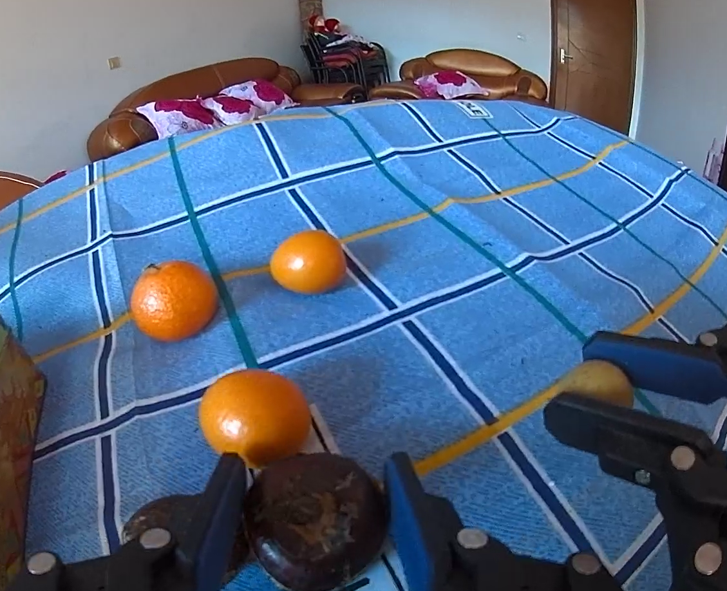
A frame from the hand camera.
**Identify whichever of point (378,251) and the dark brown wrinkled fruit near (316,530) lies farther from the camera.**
point (378,251)

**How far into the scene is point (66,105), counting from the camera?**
175.5 cm

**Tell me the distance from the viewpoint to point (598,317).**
19.2 cm

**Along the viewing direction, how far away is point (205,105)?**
215.1 cm

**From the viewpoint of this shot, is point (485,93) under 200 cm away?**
no

